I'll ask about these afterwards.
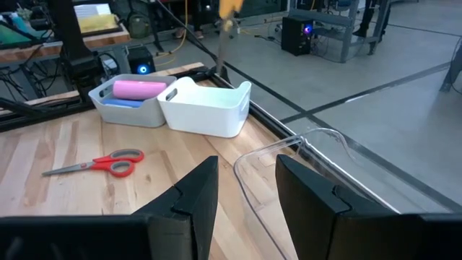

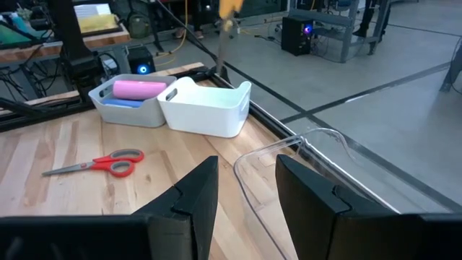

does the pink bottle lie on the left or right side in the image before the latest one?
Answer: left
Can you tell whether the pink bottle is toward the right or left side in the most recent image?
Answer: left
